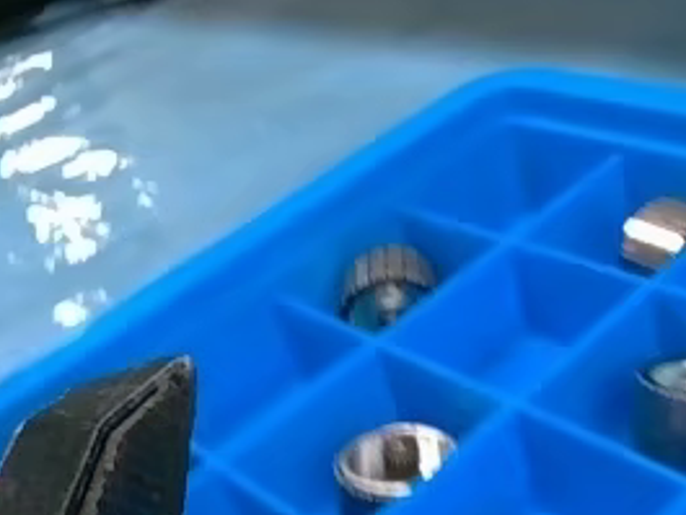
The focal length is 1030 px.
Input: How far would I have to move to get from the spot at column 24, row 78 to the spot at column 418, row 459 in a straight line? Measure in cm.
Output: 58.3 cm
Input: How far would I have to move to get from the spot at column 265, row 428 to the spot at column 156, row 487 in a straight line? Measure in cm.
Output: 17.4 cm
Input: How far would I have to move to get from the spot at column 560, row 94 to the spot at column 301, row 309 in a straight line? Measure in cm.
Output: 11.4 cm
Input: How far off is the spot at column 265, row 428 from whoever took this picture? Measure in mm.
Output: 259 mm
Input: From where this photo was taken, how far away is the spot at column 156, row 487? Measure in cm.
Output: 8.7 cm
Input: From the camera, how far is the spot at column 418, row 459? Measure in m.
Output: 0.244 m
